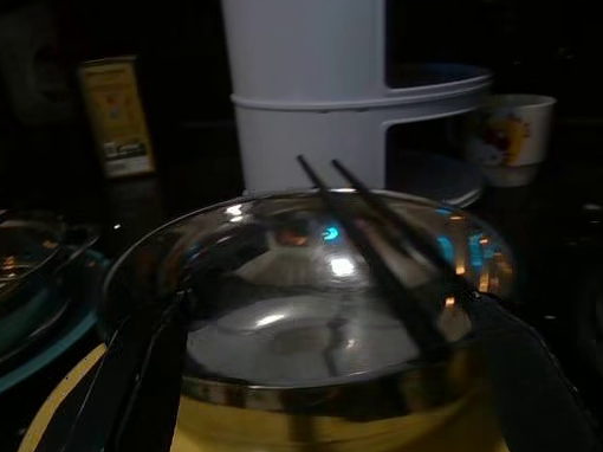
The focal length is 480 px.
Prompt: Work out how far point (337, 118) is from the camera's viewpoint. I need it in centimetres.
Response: Roughly 36.7 centimetres.

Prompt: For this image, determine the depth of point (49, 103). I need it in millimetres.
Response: That's 561 millimetres.

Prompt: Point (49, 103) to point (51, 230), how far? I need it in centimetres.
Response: I get 30.6 centimetres.

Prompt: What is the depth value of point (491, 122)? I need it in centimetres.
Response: The camera is 47.8 centimetres from point (491, 122).

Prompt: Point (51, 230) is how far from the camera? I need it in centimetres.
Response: The camera is 32.4 centimetres from point (51, 230).

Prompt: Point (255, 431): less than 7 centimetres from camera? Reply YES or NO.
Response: NO

